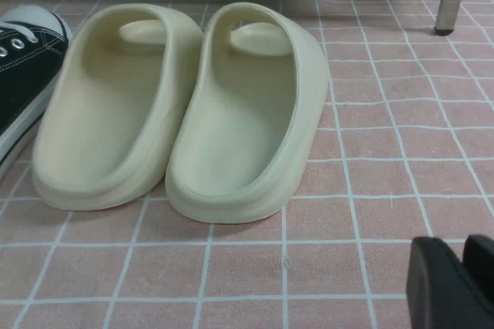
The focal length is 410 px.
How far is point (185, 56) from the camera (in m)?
0.35
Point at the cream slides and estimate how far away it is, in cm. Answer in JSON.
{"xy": [240, 128], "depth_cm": 33.4}
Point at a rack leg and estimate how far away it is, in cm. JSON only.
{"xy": [444, 18], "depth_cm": 48.4}
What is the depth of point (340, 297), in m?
0.24
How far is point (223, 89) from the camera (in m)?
0.35
